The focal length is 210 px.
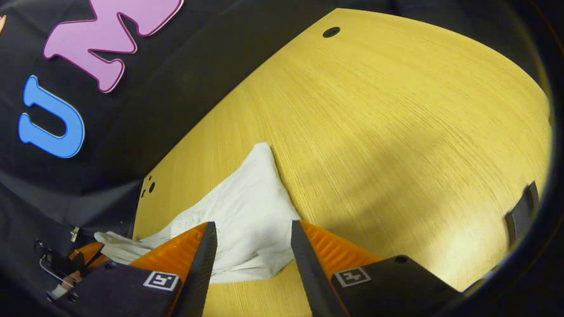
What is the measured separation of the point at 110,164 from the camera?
0.574 m

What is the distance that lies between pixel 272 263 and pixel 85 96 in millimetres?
681

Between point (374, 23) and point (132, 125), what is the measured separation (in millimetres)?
802

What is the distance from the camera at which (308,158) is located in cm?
31.5

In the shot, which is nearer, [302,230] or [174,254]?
[174,254]

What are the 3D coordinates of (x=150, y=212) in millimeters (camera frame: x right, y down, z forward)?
(-456, 238, 593)

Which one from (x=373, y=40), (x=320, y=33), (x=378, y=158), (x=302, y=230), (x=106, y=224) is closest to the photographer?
(x=302, y=230)

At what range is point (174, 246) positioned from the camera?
0.101 m

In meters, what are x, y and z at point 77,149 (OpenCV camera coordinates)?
(-0.691, -0.008, 0.431)

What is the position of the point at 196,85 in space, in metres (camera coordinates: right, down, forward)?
(-0.258, -0.256, 0.549)

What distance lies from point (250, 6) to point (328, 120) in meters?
0.464

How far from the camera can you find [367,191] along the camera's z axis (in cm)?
23.0

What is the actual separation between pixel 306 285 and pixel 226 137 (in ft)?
1.525

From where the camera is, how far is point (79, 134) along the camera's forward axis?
410 mm

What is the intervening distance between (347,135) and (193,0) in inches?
21.26

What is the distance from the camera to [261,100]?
0.491 meters

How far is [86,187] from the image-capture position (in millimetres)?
553

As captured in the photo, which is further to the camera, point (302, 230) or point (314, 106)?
point (314, 106)

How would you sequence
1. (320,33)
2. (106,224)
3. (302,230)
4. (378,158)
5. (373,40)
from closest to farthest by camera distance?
(302,230), (378,158), (373,40), (320,33), (106,224)

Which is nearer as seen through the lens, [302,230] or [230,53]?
[302,230]

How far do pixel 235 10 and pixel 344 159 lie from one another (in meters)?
0.538

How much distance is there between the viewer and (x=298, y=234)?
132 millimetres

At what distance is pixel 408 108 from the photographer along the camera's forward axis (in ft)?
0.785
